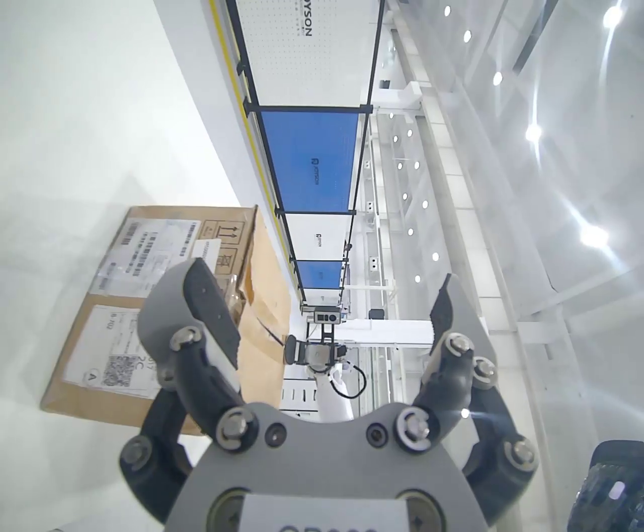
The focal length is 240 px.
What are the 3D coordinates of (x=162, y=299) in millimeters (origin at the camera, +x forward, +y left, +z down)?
(82, 58, 12)

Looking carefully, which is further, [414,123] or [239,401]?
[414,123]

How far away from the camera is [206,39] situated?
4.921 ft

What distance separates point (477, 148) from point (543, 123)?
1.37 m

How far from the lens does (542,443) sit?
152.76 inches

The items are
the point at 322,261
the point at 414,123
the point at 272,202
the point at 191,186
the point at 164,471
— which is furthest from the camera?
the point at 414,123

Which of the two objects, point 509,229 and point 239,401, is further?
point 509,229

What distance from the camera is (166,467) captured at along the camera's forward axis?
6.4 cm

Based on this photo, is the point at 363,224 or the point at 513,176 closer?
the point at 513,176

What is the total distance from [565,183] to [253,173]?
4.88 metres

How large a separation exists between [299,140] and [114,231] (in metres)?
2.51

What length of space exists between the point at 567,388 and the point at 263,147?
615.1cm

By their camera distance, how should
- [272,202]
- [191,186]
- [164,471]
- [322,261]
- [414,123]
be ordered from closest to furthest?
[164,471], [191,186], [272,202], [322,261], [414,123]

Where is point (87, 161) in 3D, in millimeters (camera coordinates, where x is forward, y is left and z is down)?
(233, 250, -108)

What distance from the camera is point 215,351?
0.08 m

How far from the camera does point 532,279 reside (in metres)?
4.29

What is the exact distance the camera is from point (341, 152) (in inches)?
100.10

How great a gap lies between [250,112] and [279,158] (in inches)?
21.52

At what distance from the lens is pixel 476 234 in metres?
5.11

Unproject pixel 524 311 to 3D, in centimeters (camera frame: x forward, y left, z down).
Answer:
(447.1, -376.2, 86.8)

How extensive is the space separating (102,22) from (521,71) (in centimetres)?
659.0

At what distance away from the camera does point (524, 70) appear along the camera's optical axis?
163.36 inches

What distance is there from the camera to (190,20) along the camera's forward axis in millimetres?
1317
